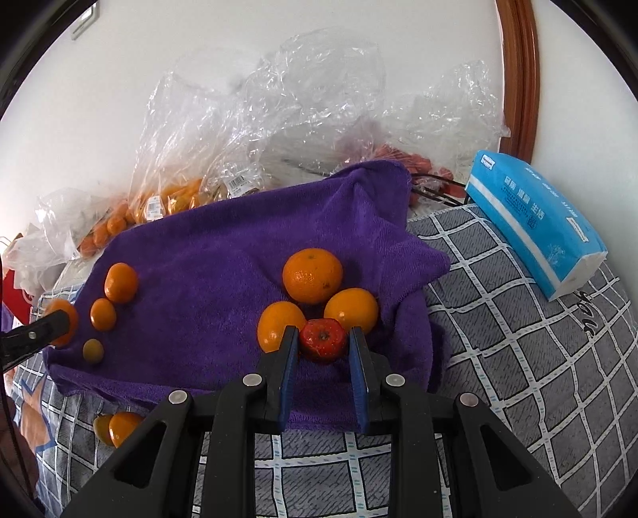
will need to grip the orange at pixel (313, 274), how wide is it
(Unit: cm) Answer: 4.1 centimetres
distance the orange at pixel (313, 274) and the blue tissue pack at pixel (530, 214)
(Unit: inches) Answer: 7.2 inches
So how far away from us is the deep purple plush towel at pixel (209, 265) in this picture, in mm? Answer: 219 millimetres
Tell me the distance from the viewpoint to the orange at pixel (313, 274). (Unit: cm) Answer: 15.8 centimetres
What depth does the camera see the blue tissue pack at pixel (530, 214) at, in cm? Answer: 14.4 centimetres
